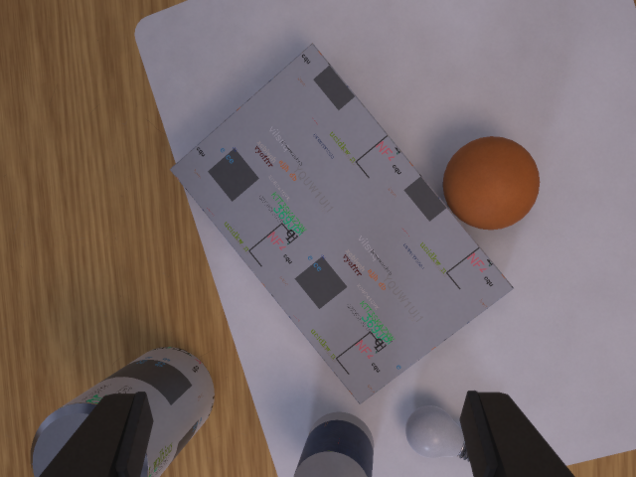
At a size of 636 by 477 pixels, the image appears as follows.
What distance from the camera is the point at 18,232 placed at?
43.0cm

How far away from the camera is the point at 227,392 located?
1.371ft

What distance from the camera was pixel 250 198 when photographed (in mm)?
364

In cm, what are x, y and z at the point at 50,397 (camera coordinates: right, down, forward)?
(-20.1, 12.0, 43.6)

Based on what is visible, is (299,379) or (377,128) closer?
(377,128)

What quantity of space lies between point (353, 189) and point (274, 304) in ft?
0.348

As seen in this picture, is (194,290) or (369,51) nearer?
(369,51)

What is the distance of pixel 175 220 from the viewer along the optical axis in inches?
16.27

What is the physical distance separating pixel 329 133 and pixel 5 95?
0.247 metres

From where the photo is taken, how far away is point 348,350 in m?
0.364

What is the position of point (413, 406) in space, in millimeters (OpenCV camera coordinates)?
(66, 116, 401)

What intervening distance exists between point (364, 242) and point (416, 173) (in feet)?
0.173

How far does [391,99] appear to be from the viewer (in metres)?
0.387

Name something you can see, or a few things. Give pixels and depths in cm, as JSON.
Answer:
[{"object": "bulb", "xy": [435, 433], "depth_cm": 36.8}, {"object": "box", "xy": [340, 226], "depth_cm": 35.8}, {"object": "ball", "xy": [491, 183], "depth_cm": 32.8}, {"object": "can", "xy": [169, 398], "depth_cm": 34.8}]

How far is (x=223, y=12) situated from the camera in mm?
397

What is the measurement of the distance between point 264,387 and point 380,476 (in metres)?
0.102

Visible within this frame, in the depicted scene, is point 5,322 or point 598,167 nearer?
point 598,167

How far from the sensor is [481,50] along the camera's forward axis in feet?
1.239
